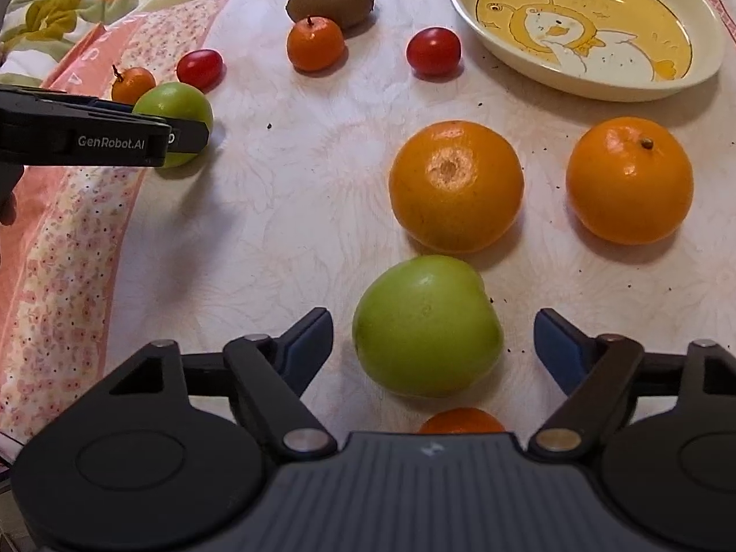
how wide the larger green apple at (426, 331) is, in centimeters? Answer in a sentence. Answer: The larger green apple at (426, 331) measures 5.2 centimeters across.
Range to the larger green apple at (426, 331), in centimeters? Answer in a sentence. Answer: Seen from the camera, the larger green apple at (426, 331) lies at a depth of 13.9 centimeters.
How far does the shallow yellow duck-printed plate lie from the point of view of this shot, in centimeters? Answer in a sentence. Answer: The range from the camera to the shallow yellow duck-printed plate is 28.1 centimeters.
